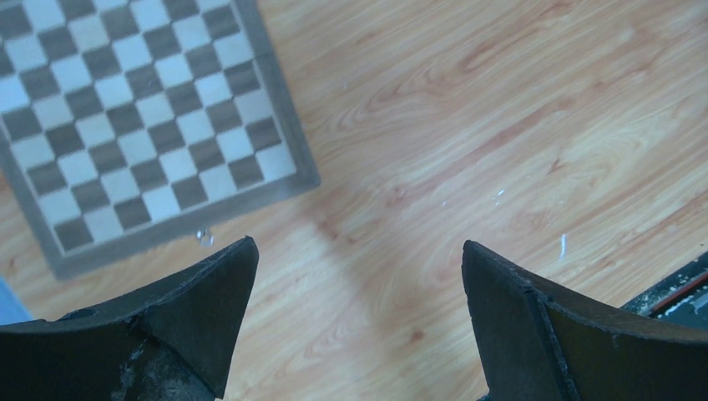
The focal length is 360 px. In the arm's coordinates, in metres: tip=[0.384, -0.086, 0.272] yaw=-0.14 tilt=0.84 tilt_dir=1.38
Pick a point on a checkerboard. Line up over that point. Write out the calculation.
Checkerboard: pixel (141, 129)
Spot straight below the gripper: (343, 206)
Gap right in the image ≈ -0.206 m
Gap up in the image ≈ 0.078 m
Image right, in the arm's axes = (cos(yaw), sin(yaw)) = (cos(-0.14), sin(-0.14)) = (0.990, -0.140)
Image up, in the arm's axes = (-sin(yaw), cos(yaw)) = (0.140, 0.990)
Move = gap right × image right + gap up × image up = -0.206 × (0.990, -0.140) + 0.078 × (0.140, 0.990) = (-0.193, 0.106) m
Target = tip + move = (0.384, -0.086) + (-0.193, 0.106) = (0.191, 0.020) m
Distance to move = √((-0.193)² + 0.106²) = 0.220 m
Already lined up (within 0.02 m)? 0.220 ≥ 0.02, so no
